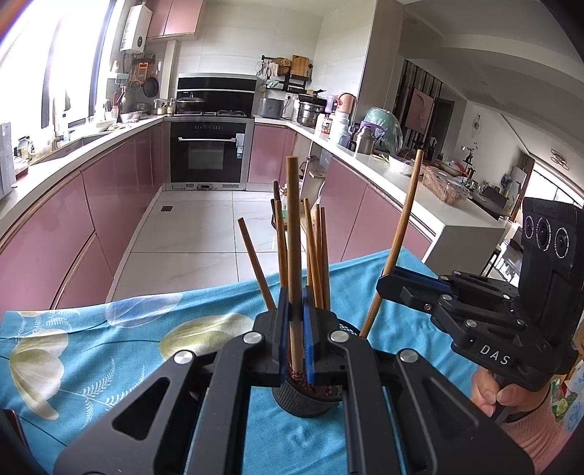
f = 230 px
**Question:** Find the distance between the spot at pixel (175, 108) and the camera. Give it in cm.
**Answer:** 188.9 centimeters

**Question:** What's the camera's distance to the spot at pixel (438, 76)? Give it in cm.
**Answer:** 248.1 centimeters

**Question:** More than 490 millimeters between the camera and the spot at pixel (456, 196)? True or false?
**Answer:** true

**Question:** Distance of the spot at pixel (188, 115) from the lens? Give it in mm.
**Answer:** 1759 millimeters

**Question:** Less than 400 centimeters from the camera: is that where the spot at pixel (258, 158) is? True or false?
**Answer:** true

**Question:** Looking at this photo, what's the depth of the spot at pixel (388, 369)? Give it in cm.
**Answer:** 6.6 centimeters

